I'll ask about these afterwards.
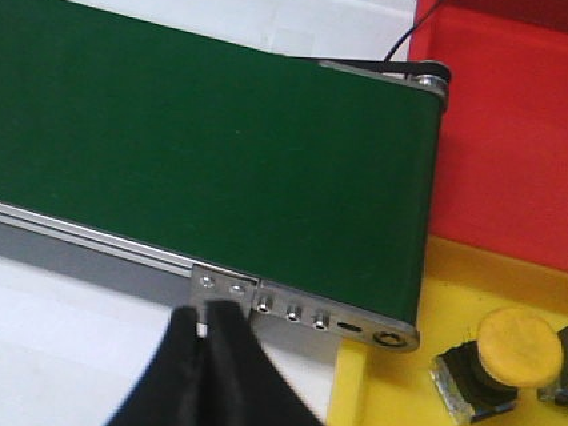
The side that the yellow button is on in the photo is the right.
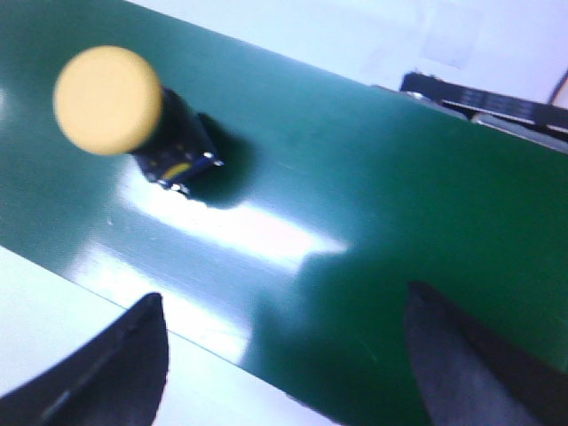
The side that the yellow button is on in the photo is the left.
